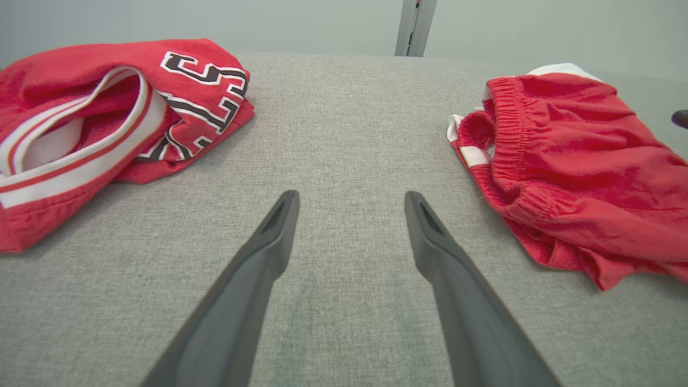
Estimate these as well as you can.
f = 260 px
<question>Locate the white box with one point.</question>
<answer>white box not found</answer>
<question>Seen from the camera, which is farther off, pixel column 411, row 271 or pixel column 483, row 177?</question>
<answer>pixel column 483, row 177</answer>
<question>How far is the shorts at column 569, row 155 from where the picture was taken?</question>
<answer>16.2 cm</answer>
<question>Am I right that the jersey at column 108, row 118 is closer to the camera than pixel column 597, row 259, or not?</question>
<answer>nope</answer>
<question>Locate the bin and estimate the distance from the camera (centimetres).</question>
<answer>not in this picture</answer>
